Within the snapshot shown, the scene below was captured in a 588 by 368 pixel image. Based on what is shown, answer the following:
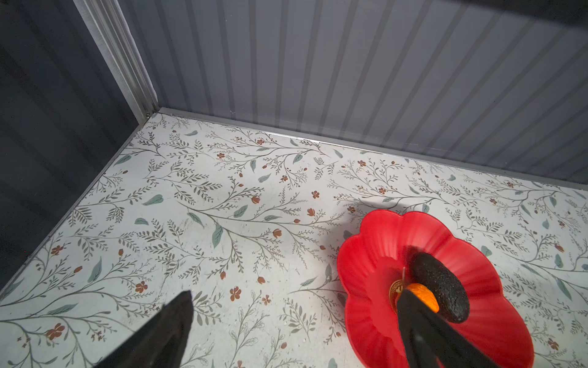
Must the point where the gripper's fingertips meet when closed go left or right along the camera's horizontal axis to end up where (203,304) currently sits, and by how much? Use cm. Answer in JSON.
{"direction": "left", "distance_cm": 12.3}

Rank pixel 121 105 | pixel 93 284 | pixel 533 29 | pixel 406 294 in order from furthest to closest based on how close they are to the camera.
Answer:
1. pixel 121 105
2. pixel 533 29
3. pixel 93 284
4. pixel 406 294

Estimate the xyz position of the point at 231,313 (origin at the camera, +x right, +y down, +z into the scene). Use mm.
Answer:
(-85, 164, 279)

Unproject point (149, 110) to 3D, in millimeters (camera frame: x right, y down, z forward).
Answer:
(-354, -168, 503)

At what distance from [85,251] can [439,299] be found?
51.2cm

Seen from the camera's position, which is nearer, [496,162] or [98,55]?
[98,55]

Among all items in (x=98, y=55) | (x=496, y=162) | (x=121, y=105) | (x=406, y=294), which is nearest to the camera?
(x=406, y=294)

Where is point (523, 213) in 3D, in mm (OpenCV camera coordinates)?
(501, 60, 448)

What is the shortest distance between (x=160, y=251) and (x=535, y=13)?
26.55 inches

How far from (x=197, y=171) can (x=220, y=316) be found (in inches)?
9.62

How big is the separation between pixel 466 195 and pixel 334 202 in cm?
31.0

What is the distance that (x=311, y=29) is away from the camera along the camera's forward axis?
0.371 metres

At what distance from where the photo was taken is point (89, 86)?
0.382 meters

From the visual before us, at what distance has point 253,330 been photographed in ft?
0.893

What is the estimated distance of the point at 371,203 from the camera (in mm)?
413

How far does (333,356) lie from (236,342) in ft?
0.417

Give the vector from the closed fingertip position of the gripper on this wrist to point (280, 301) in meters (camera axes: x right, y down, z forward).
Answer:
(-0.018, 0.106, 0.200)

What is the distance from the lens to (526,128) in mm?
462

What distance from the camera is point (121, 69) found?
0.428 metres

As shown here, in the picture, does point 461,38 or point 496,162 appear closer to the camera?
point 461,38

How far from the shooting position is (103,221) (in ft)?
1.068

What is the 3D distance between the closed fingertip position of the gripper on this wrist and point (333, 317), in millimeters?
241

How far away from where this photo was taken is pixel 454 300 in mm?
281

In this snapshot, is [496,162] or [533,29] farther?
[496,162]

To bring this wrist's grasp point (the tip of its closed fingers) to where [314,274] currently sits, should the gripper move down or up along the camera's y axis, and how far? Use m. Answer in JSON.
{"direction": "down", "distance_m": 0.081}

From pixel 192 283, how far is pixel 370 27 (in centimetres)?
48.1

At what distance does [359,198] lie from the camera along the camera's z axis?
41.6 centimetres
